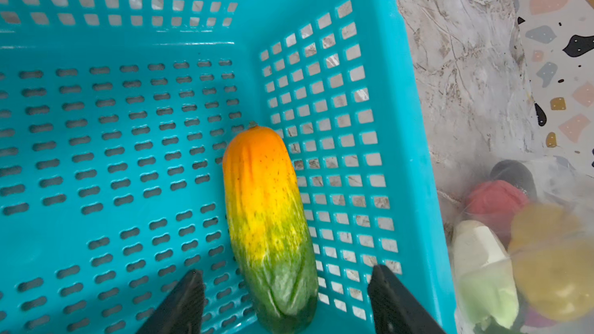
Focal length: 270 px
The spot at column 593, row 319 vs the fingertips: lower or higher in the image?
The spot at column 593, row 319 is lower in the image.

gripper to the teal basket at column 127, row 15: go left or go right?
Hmm, left.

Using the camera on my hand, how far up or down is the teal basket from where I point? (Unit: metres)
Jog 0.074 m up.

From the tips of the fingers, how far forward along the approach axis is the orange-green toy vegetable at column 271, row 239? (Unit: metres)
It's 0.047 m.

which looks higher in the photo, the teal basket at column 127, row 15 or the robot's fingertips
In the photo, the teal basket at column 127, row 15 appears higher than the robot's fingertips.

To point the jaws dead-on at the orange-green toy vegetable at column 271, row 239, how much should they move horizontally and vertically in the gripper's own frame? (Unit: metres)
Move the gripper 0.007 m left and 0.030 m down.

